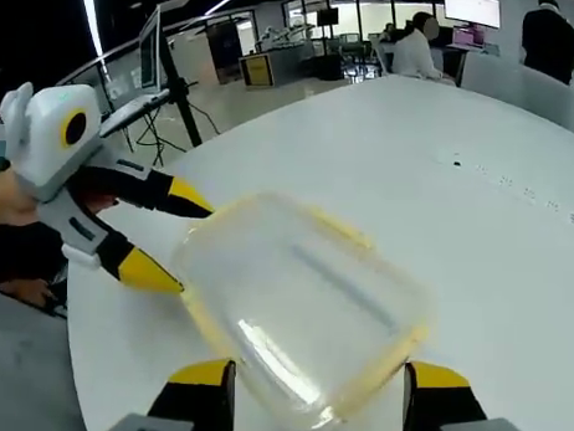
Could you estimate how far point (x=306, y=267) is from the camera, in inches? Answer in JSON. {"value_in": 9.4}
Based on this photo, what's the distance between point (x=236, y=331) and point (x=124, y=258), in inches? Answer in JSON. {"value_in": 4.3}
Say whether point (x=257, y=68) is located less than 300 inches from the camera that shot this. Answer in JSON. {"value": true}
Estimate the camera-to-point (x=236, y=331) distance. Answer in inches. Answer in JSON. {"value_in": 8.0}
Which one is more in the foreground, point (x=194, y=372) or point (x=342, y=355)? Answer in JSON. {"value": "point (x=194, y=372)"}
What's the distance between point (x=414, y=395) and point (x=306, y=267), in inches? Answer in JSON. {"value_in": 6.8}
